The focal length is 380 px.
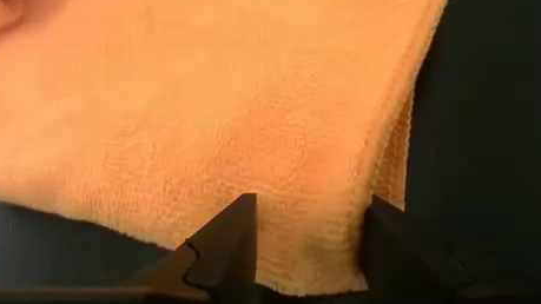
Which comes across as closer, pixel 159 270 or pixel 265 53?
pixel 159 270

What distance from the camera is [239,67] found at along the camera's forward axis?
0.423 ft

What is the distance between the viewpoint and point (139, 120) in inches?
5.09

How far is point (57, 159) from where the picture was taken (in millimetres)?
128

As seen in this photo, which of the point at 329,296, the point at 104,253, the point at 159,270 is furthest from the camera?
the point at 104,253

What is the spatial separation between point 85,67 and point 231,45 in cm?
5.9

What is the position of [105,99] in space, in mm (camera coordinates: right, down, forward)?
(-59, -19, 136)

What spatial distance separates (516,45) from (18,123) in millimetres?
172

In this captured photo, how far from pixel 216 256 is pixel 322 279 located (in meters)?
0.042

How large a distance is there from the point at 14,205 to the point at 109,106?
2.02 inches

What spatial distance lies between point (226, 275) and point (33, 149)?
0.104 m

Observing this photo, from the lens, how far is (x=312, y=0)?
132 millimetres

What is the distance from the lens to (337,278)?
0.329 ft

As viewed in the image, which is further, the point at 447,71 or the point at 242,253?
the point at 447,71

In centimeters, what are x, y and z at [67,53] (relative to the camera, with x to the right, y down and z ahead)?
(-8.0, -3.9, 15.0)

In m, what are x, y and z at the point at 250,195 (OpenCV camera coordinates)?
(-0.005, 0.012, 0.104)

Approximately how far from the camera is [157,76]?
0.446 feet

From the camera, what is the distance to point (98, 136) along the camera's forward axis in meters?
0.130

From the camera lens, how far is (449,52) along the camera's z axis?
11.4cm

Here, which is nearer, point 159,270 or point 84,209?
point 159,270

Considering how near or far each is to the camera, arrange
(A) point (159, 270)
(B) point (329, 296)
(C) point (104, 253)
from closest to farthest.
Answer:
(A) point (159, 270)
(B) point (329, 296)
(C) point (104, 253)

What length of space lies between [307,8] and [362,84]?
0.122ft

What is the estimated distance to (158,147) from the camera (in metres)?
0.123
